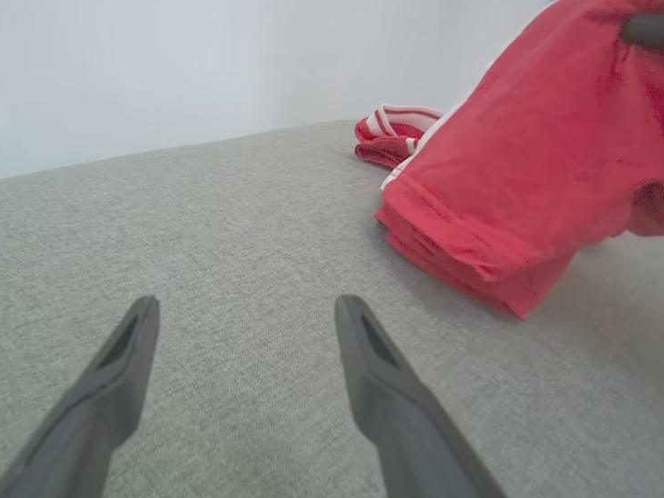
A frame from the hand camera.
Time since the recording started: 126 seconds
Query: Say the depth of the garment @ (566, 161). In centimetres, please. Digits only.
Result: 21.9
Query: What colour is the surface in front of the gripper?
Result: The surface is grey.
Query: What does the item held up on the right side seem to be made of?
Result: Fabric
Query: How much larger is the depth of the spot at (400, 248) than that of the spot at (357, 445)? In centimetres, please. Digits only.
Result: 11.2
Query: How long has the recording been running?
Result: The recording has been running for 126 seconds.
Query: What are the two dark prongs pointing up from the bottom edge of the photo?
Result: Gripper fingers
